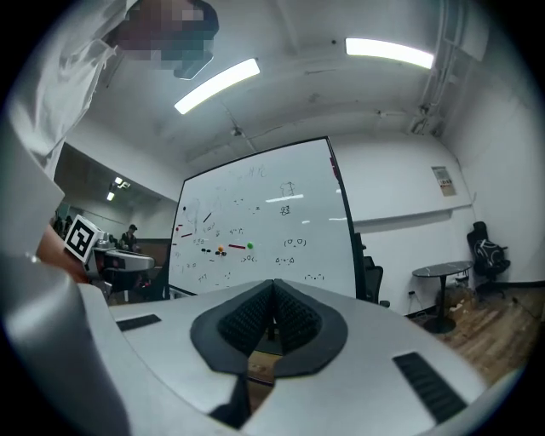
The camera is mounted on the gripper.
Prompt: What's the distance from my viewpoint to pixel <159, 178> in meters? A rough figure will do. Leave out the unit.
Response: 2.0

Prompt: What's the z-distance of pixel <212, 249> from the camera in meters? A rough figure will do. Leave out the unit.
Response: 0.7

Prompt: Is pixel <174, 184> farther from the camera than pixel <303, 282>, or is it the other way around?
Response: pixel <174, 184>

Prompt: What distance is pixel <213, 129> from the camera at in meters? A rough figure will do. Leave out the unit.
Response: 2.1

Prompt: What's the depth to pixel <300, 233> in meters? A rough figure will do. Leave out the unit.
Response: 0.6

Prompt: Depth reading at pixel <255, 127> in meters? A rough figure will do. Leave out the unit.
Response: 2.1

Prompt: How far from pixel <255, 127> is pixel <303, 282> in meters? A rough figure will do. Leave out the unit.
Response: 2.6

